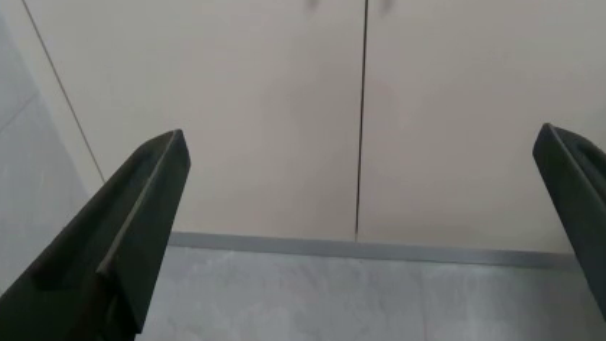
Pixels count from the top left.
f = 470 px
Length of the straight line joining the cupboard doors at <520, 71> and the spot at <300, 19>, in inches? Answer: 10.8 inches
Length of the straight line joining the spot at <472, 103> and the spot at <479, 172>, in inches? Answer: 5.1 inches
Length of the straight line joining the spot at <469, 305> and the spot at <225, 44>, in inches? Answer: 24.8 inches
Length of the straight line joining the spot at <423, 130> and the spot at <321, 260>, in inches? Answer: 16.0 inches
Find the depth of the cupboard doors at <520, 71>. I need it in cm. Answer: 55.9 centimetres
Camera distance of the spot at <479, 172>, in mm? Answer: 684 millimetres
